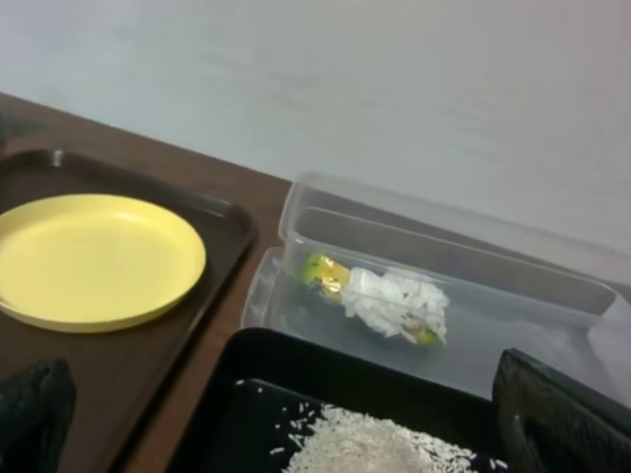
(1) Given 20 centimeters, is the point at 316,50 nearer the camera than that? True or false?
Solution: false
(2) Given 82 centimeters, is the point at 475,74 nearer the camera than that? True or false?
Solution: true
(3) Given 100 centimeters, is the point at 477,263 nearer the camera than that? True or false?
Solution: true
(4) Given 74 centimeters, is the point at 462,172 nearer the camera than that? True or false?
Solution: true
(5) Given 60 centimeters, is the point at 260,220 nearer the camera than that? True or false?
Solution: true
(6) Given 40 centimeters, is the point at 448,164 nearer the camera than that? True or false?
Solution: false
